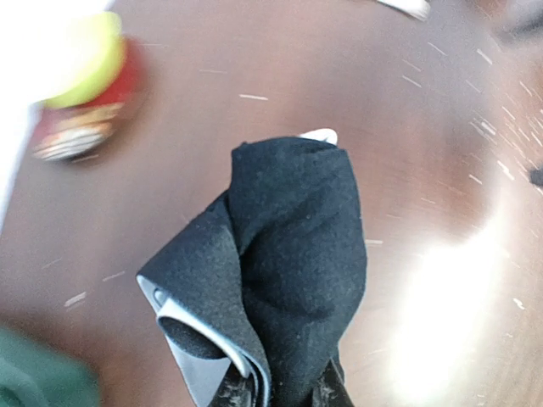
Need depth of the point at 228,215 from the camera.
The camera is 3.8 in from the point at 228,215.

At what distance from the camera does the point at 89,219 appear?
About 9.0 in.

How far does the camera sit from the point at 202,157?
It's 9.2 in away.

